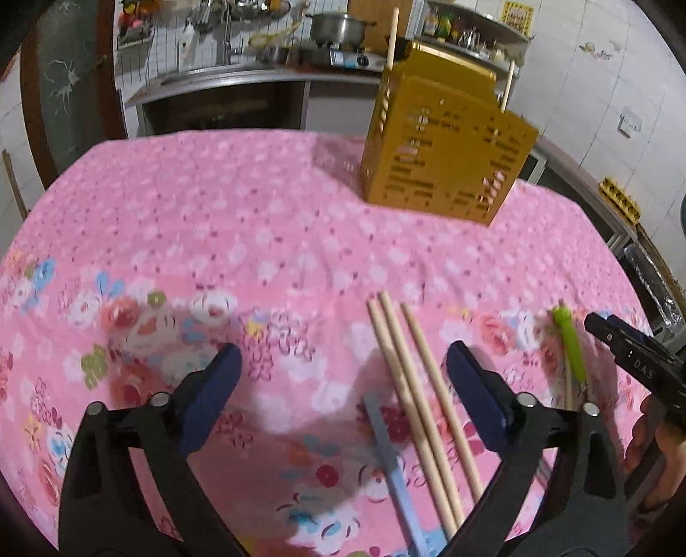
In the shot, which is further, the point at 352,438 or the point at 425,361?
the point at 425,361

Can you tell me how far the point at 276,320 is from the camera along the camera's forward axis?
15.4 cm

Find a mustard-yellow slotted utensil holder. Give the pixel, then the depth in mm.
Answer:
(446, 158), 210 mm

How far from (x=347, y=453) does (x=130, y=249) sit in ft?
0.701

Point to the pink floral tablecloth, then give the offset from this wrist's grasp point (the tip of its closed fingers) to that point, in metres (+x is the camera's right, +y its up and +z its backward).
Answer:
(257, 223), offset (-0.069, 0.075, -0.074)

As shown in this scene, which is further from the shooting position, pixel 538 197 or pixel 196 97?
pixel 196 97

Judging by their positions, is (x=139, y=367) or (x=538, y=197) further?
(x=538, y=197)

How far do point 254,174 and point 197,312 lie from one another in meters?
0.166

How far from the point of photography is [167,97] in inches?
20.93

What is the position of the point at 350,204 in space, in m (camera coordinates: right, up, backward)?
(0.008, 0.064, -0.242)

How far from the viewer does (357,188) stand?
0.262m

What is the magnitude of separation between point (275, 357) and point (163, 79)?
1207 mm

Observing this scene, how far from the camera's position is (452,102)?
0.168 meters

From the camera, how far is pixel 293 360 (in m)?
0.141

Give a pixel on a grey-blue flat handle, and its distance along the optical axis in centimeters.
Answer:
(392, 462), 11.1 centimeters

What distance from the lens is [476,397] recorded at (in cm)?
7.6

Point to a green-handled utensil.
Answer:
[570, 342]

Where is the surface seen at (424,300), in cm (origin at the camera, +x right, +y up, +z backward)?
(5.9, -1.9, -18.4)

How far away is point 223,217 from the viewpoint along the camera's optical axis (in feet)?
0.665

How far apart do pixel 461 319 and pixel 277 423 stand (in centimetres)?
14.1

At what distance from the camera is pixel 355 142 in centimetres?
33.9
